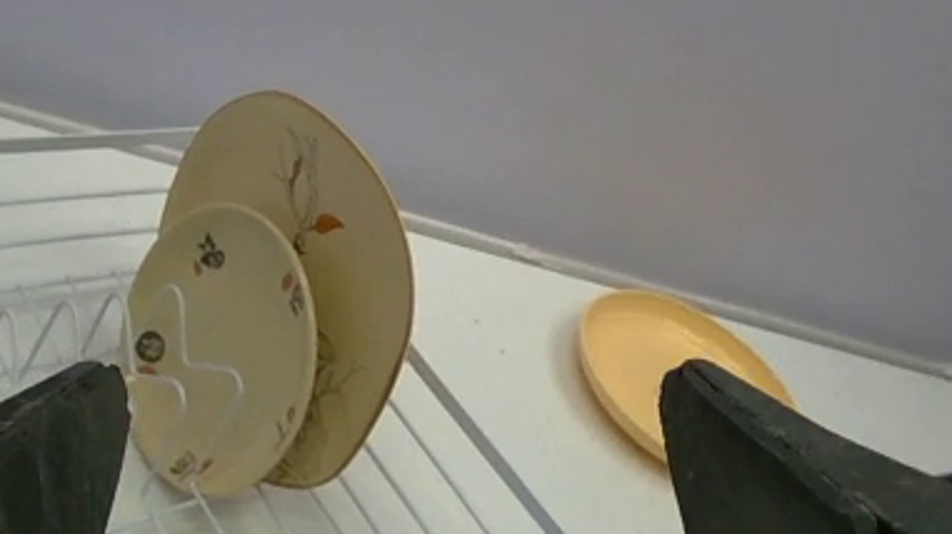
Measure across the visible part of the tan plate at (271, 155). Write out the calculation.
Actual size: about 18.8 cm
Edge pixels: (233, 101), (369, 430)
Size in pixels = sqrt((369 - 233)^2 + (430 - 101)^2) = 356 px
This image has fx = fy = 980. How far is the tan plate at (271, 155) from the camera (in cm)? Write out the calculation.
Depth = focal length * actual size / size in pixels = 980 * 18.8 / 356 = 51.8 cm
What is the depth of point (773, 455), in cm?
10.5
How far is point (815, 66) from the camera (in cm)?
78.7
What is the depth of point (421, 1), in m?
0.723
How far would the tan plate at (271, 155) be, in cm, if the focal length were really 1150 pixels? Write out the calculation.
Depth = focal length * actual size / size in pixels = 1150 * 18.8 / 356 = 60.7 cm
